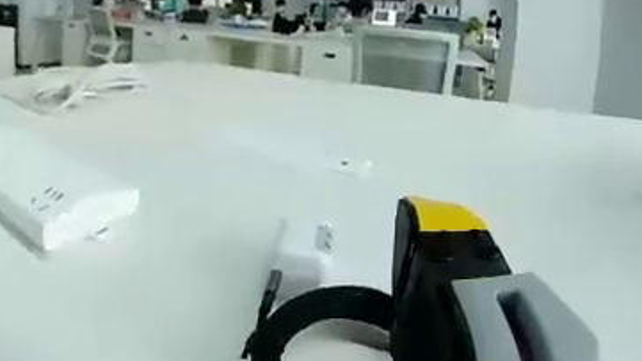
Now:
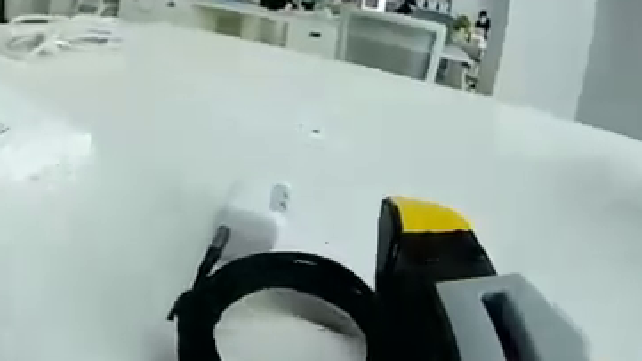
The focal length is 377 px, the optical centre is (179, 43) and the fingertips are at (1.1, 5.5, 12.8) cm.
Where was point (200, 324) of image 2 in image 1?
[268, 357]
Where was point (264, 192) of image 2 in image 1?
[308, 234]
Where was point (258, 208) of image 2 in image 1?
[305, 250]
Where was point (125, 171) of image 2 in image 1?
[173, 223]
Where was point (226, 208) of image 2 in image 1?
[276, 253]
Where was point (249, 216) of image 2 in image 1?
[298, 258]
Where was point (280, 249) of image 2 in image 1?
[329, 285]
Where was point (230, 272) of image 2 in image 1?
[287, 311]
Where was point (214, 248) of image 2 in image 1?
[269, 291]
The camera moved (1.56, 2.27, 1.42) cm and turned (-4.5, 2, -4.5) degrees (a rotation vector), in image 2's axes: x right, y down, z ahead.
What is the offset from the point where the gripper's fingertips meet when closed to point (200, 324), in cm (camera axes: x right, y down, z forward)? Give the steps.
Match in image 1: (268, 357)
Lens distortion: too large to triangulate
Depth by eye ≈ 10.6 cm
Right of the camera ≈ 0.7 cm
Down from the camera ≈ 10.0 cm
Offset = (right, down, depth) − fingertips = (0.7, 10.0, 10.6) − (1.1, 5.5, 12.8) = (-0.4, 4.5, -2.2) cm
Would closing now pinch that exact spot? no
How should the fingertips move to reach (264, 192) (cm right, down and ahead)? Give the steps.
Match in image 1: (308, 234)
Lens distortion: too large to triangulate
Depth by eye ≈ 18.8 cm
Right of the camera ≈ 4.5 cm
Down from the camera ≈ 8.1 cm
Offset = (right, down, depth) − fingertips = (4.5, 8.1, 18.8) − (1.1, 5.5, 12.8) = (3.4, 2.6, 6.0) cm
Would closing now pinch that exact spot? no
